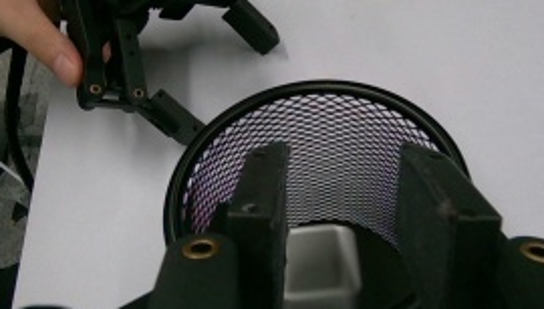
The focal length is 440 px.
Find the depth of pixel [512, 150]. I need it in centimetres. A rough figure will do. 24 centimeters from the camera.
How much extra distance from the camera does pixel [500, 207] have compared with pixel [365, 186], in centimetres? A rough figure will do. Around 3 centimeters, I think.
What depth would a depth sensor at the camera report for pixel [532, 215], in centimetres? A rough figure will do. Depth: 22 centimeters.
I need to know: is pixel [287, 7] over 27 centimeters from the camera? yes
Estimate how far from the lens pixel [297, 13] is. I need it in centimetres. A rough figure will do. Maybe 35 centimeters.
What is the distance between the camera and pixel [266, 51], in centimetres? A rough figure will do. That's 32 centimeters.
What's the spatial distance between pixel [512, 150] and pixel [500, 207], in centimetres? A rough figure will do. It comes to 4 centimeters.
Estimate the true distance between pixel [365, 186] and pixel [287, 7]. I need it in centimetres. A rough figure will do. Around 21 centimeters, point to point.
